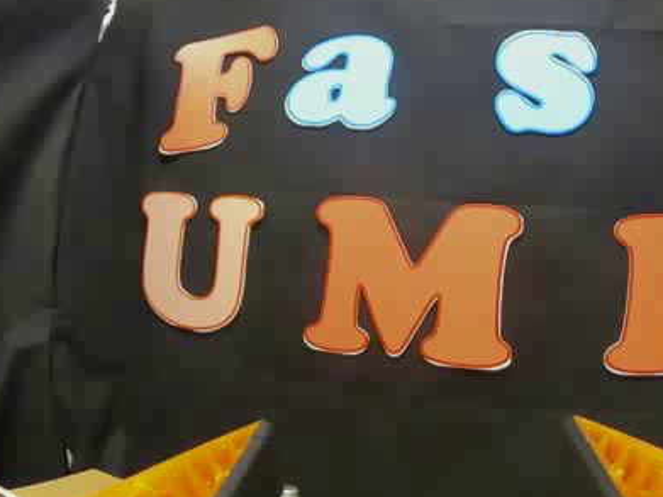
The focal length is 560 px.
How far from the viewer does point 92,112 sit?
1.394 m

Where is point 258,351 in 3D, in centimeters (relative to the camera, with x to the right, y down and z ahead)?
(-14.6, 23.1, 106.6)

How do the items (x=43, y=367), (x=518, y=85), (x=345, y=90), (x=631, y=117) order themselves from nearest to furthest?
(x=631, y=117) → (x=518, y=85) → (x=345, y=90) → (x=43, y=367)

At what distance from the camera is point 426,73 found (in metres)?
1.067

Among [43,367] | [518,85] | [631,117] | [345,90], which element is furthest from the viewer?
[43,367]

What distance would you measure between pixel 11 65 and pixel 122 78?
0.331 metres

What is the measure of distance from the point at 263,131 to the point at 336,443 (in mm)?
742

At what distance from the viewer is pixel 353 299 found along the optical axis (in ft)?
3.291

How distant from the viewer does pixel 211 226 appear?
1.167m

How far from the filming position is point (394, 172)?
1035 mm

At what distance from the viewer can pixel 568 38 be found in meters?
0.980

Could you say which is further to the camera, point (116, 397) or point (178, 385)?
point (116, 397)

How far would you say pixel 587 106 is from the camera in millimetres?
931

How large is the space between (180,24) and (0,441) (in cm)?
133.3

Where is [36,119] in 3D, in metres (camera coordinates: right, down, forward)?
(-0.797, -0.361, 1.293)

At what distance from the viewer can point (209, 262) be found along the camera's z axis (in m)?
1.151

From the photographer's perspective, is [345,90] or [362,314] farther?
[345,90]

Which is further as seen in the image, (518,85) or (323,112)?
(323,112)

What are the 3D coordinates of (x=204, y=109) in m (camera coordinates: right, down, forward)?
(-0.309, -0.366, 1.255)

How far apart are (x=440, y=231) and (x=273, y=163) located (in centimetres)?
39.5

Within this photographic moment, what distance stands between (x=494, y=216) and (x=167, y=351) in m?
0.762

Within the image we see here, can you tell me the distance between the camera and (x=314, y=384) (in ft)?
3.299

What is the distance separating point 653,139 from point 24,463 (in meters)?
1.636
